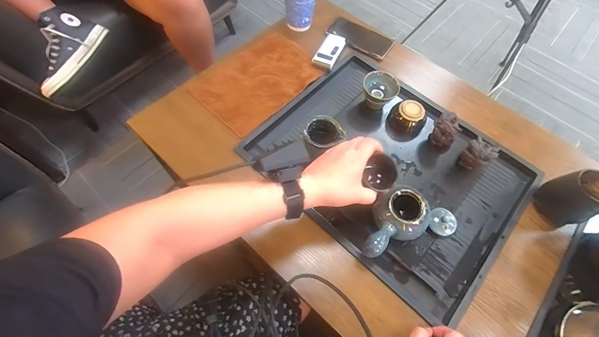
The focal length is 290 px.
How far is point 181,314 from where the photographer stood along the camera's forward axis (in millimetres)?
516

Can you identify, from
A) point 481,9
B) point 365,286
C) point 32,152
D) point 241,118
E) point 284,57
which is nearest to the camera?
point 365,286

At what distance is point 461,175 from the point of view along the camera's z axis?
0.590 metres

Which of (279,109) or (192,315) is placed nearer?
(192,315)

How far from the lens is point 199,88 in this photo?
64.0 cm

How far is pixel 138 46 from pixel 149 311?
875 millimetres

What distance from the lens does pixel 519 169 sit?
0.595 m

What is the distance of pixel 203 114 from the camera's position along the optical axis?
60.5 centimetres

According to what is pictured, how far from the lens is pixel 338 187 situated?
1.315ft

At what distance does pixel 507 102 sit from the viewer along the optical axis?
4.390 feet

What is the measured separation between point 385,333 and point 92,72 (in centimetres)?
108.7

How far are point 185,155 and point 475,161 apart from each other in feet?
1.804

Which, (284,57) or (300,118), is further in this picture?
(284,57)

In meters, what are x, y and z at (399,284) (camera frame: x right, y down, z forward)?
(0.168, 0.196, 0.496)

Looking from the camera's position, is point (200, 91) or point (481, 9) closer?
point (200, 91)

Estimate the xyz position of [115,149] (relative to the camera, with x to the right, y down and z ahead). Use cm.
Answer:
(-69.7, -7.4, 111.1)

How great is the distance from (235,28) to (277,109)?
3.561 feet

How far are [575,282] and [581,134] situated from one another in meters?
1.070

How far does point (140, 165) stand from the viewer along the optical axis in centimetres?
112.7

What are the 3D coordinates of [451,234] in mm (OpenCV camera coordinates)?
(265, 116, 514)

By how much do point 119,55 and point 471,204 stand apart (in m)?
1.118

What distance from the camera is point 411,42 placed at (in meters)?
1.468

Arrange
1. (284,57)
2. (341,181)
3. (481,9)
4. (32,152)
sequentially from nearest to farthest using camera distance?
(341,181), (284,57), (32,152), (481,9)
